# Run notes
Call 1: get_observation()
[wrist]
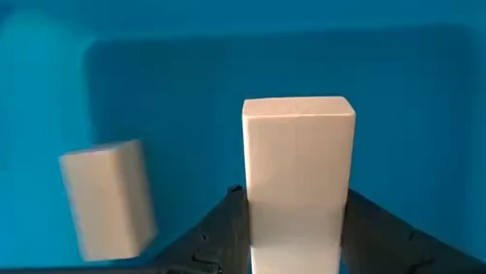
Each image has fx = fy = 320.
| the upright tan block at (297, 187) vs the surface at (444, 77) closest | upright tan block at (297, 187) |
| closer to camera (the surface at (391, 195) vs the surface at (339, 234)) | surface at (339, 234) |
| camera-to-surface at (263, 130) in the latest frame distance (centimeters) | 8 |
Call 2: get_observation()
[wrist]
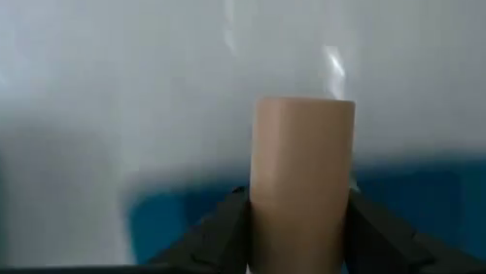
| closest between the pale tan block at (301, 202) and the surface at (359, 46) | pale tan block at (301, 202) |
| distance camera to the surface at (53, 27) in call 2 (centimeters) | 29 |
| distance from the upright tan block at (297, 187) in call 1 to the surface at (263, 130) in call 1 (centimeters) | 2 |
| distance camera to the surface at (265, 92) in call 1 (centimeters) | 18 |
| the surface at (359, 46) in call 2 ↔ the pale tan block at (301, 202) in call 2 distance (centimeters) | 20 |
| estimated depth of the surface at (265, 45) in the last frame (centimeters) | 25 |
